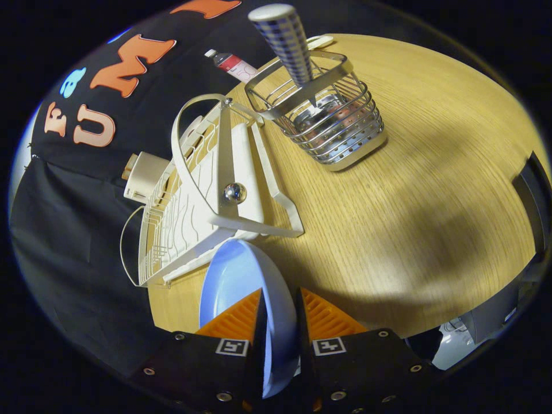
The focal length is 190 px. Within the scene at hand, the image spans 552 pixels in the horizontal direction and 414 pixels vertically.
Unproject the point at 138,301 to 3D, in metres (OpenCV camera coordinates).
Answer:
(-0.745, 0.566, 0.675)

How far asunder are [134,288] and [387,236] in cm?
111.7

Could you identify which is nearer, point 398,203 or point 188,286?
point 398,203

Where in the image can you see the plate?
[240,275]

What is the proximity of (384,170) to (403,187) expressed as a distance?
0.026 meters

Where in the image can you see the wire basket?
[329, 124]

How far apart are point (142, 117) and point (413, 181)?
90.4cm

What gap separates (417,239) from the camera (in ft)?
0.370

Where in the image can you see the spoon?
(283,41)

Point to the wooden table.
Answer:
[424, 190]

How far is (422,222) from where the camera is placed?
113 millimetres

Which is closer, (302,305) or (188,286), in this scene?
(302,305)

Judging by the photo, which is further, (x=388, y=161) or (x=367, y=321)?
(x=388, y=161)

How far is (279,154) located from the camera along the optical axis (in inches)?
9.42

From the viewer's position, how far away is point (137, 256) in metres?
0.795

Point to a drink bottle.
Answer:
(234,64)

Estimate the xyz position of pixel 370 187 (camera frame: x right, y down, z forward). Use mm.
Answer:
(83, -21, 152)

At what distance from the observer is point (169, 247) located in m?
0.394

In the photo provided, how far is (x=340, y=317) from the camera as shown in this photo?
0.089 meters

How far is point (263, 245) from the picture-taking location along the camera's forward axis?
211 millimetres

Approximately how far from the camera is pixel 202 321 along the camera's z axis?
20.0 cm

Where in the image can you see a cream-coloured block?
(144, 175)

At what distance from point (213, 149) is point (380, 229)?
14.48 inches
